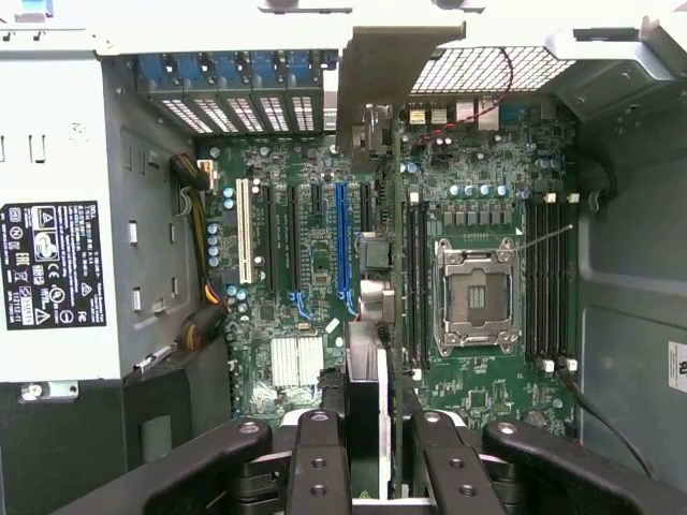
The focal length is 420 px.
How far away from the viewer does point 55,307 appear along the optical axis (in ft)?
0.703

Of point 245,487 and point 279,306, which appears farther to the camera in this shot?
point 279,306

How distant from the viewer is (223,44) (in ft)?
0.676

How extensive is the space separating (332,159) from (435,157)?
0.287 ft

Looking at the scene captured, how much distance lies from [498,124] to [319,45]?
0.212 m

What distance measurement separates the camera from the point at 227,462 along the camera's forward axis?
90 mm

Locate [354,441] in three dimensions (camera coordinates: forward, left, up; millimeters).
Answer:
(114, -3, -49)

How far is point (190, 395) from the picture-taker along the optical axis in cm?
25.5

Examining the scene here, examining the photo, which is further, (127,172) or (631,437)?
(631,437)

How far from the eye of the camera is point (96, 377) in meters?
0.217

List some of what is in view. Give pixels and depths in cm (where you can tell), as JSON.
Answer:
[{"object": "gpu", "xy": [367, 323]}, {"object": "CPU socket", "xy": [474, 295], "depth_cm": 36.6}]

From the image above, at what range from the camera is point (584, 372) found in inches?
14.50

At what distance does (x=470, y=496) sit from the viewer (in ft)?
0.246

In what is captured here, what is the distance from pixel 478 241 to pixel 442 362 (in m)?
0.109

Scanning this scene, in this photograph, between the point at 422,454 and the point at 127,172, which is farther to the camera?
the point at 127,172

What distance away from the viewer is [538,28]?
0.211 meters

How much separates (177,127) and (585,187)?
33.5 cm

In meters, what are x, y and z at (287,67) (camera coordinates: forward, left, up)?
(0.241, 0.032, 0.112)
